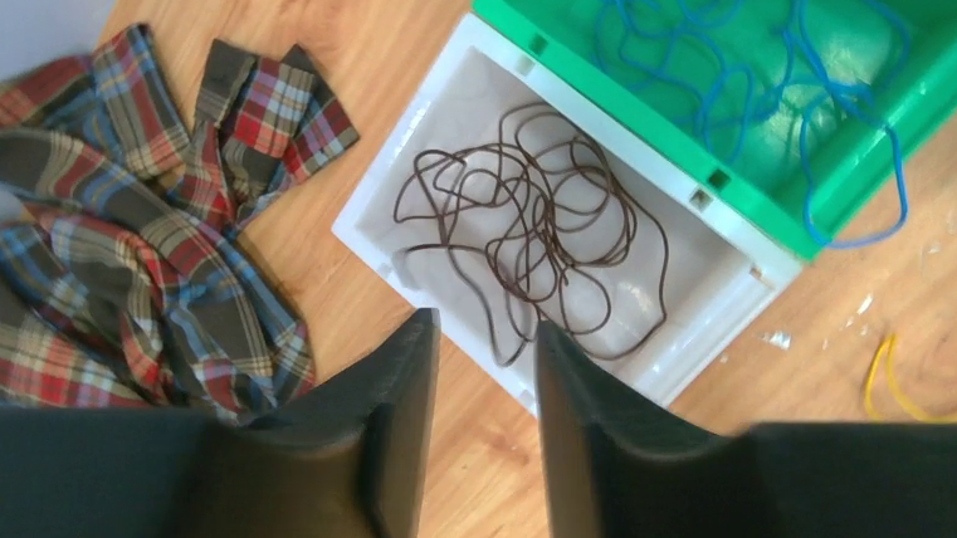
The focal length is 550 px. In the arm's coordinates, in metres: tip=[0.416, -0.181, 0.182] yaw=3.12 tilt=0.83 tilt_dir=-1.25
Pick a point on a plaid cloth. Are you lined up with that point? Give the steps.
Plaid cloth: at (112, 308)
Where the gripper would land if it went straight down: (588, 266)
Offset right in the image ~ -0.327 m
Offset up in the image ~ -0.046 m
Image right, in the arm's axes = (cos(yaw), sin(yaw)) = (cos(3.12), sin(3.12)) = (-1.000, 0.022)
Image up, in the arm's axes = (-sin(yaw), cos(yaw)) = (-0.022, -1.000)
Move = offset right * image right + offset up * image up = -0.327 * (-1.000, 0.022) + (-0.046) * (-0.022, -1.000) = (0.328, 0.039) m
Target = tip + move = (0.416, -0.181) + (0.328, 0.039) = (0.744, -0.142) m
Distance to move = sqrt(0.328**2 + 0.039**2) = 0.330 m
Lined up (within 0.02 m)? 0.330 >= 0.02, so no
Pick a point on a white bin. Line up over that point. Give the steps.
White bin: at (735, 270)
Where the gripper would land if it went straight down: (588, 266)
Offset right in the image ~ 0.070 m
Offset up in the image ~ 0.006 m
Image right, in the arm's axes = (cos(yaw), sin(yaw)) = (cos(3.12), sin(3.12)) = (-1.000, 0.022)
Image up, in the arm's axes = (-sin(yaw), cos(yaw)) = (-0.022, -1.000)
Move = offset right * image right + offset up * image up = 0.070 * (-1.000, 0.022) + 0.006 * (-0.022, -1.000) = (-0.070, -0.004) m
Target = tip + move = (0.416, -0.181) + (-0.070, -0.004) = (0.346, -0.185) m
Distance to move = sqrt((-0.070)**2 + (-0.004)**2) = 0.070 m
Lined up already (within 0.02 m)? 0.070 >= 0.02, so no
